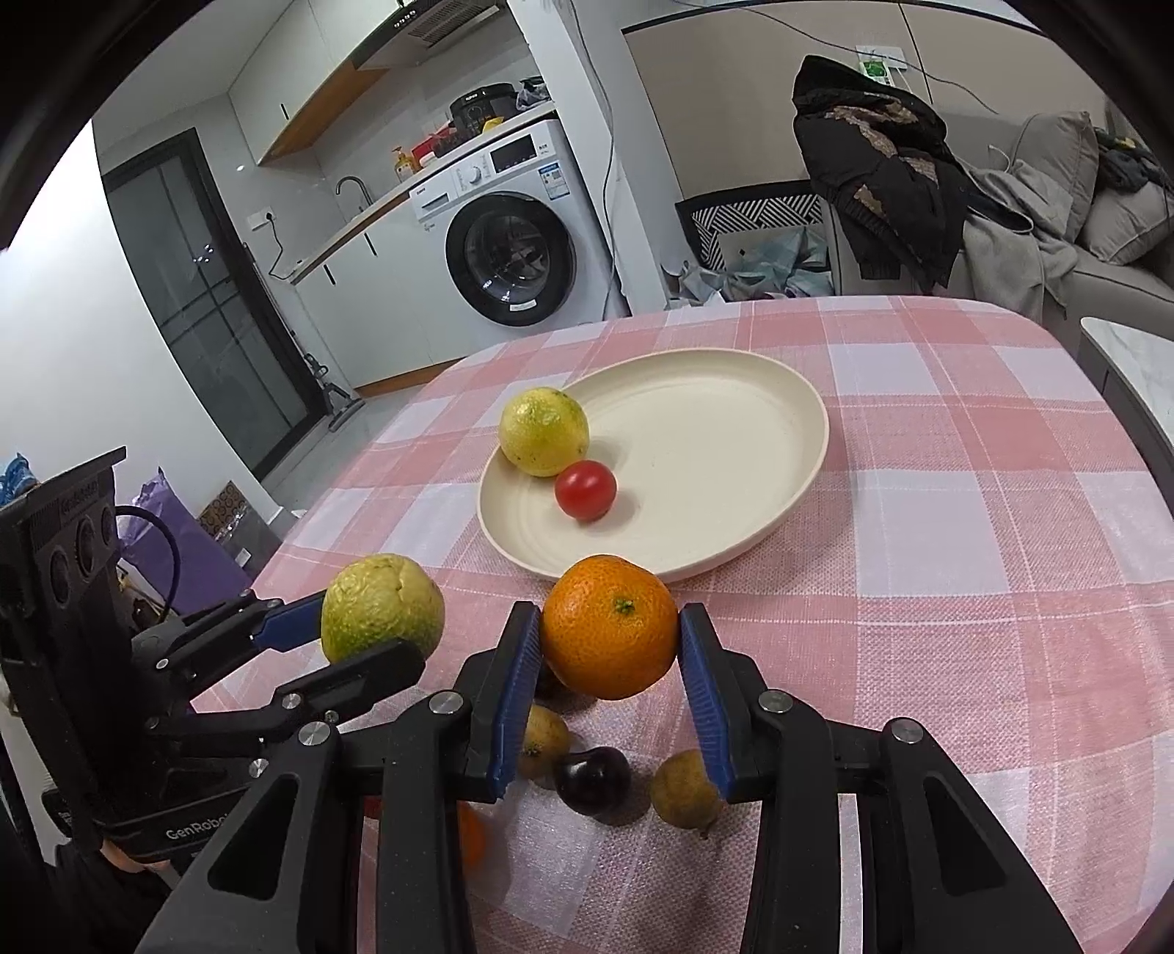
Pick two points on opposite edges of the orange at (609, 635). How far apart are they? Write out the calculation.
Physical span: about 3.9 cm
Edge pixels: (604, 699), (616, 556)
Apparent span = sqrt((616 - 604)^2 + (699 - 556)^2) = 144 px
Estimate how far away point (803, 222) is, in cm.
133.4
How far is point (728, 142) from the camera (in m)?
1.25
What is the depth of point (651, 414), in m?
0.29
